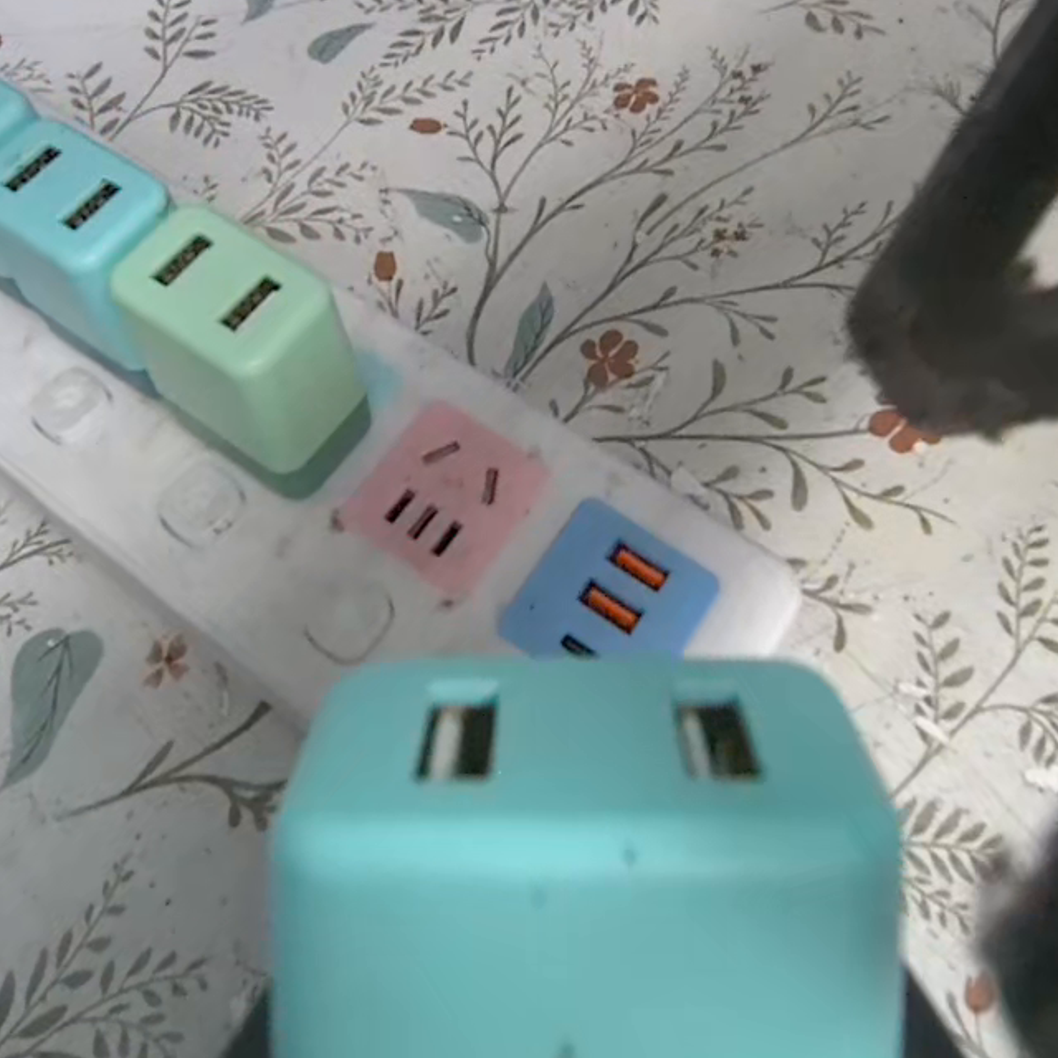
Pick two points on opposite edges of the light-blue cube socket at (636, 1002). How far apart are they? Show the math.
True span ≈ 3.9 cm
Edges: (270, 1008), (901, 999)
Apparent span = √((901 − 270)² + (1008 − 999)²) = 631 px
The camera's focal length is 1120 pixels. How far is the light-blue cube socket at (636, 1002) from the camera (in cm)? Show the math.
Depth = focal length × true span / apparent span = 1120 × 3.9 / 631 = 6.9 cm
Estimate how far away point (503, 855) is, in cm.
6.7
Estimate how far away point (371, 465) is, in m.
0.24
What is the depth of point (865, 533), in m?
0.26
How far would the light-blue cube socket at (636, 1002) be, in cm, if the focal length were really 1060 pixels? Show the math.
Depth = focal length × true span / apparent span = 1060 × 3.9 / 631 = 6.6 cm
